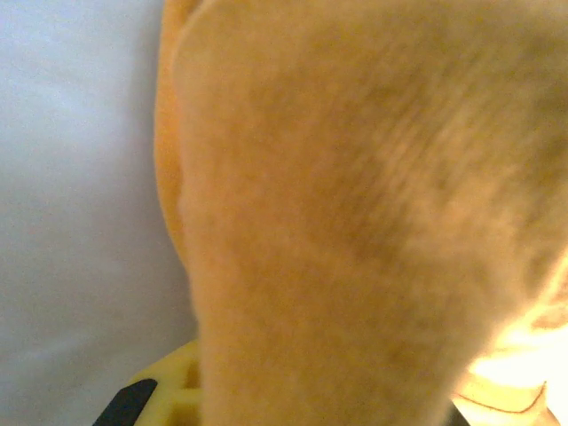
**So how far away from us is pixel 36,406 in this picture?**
about 7.9cm

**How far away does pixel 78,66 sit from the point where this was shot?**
about 7.8cm

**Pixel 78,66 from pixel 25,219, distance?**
about 3.6cm

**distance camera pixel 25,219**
about 7.4cm

